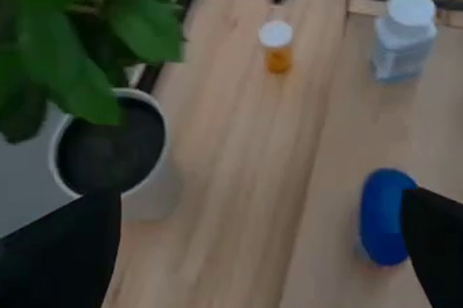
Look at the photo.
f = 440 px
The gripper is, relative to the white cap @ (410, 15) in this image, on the left.
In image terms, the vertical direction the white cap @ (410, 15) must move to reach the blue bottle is down.
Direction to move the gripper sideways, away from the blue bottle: left.
